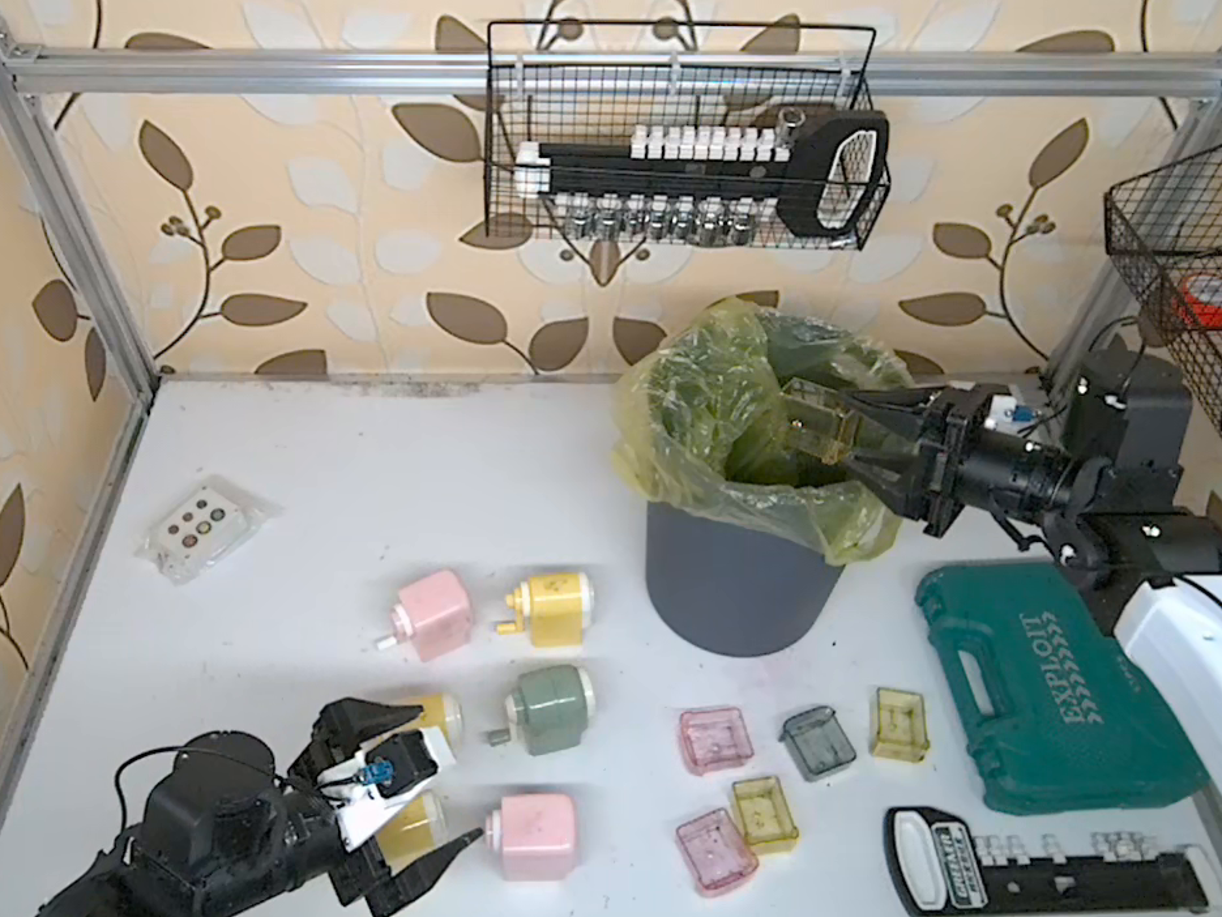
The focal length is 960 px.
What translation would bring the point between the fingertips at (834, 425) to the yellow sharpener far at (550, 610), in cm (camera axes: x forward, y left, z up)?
19.7, 22.0, -17.2
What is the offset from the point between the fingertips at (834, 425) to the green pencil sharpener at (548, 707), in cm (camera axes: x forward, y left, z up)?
11.8, 22.2, -24.8
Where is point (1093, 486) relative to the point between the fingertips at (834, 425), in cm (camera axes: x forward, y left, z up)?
-14.7, -11.7, -4.6
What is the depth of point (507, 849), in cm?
79.6
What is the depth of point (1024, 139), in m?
1.007
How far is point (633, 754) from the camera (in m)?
0.917
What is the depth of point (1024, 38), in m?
0.917
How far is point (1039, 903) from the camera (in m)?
0.839
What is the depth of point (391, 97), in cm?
96.9
